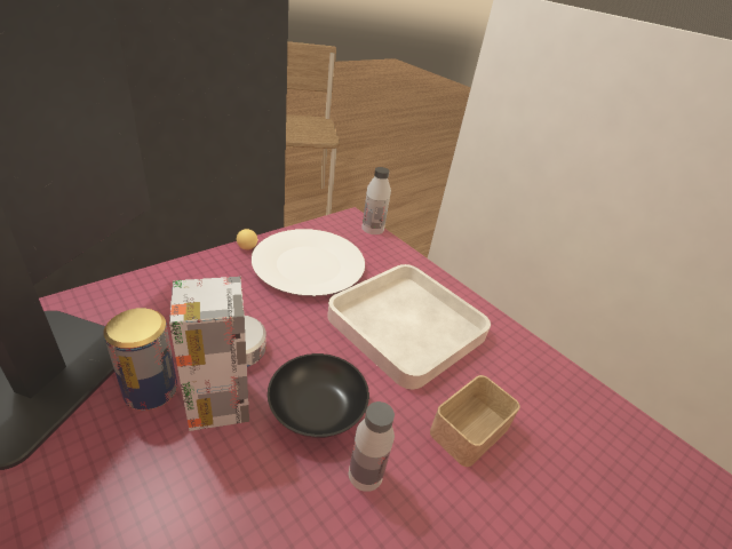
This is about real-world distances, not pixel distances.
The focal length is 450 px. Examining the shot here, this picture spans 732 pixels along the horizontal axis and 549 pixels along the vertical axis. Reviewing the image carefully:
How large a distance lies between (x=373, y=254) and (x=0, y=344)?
609 millimetres

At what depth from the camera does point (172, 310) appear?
46.1 cm

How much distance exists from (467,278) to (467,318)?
0.573 meters

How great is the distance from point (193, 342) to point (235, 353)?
1.86 inches

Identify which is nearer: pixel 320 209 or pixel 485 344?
pixel 485 344

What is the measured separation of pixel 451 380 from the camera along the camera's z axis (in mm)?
679

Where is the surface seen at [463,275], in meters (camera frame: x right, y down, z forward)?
(0.294, 0.002, 1.351)

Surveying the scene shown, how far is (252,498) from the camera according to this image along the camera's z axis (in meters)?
0.504

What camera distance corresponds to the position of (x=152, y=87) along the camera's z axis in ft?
3.125

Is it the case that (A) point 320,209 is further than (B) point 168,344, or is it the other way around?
(A) point 320,209

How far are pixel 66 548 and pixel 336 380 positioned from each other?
34.2cm

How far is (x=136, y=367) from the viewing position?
52.2 centimetres

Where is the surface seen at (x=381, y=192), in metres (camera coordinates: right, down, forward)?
(0.032, -0.168, 0.924)

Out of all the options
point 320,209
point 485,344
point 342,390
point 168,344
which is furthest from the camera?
point 320,209

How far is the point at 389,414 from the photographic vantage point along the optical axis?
1.547 feet

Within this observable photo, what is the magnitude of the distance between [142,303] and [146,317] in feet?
0.700

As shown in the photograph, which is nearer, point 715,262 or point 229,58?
point 715,262

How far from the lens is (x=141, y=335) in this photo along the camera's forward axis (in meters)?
0.513

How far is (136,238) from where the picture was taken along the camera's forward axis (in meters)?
1.110

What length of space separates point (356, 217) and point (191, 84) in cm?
47.0

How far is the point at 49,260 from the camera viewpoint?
0.560m

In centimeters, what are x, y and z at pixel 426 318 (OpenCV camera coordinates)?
(10.4, 7.6, 78.0)

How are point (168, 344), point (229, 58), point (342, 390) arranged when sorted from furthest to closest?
point (229, 58), point (342, 390), point (168, 344)
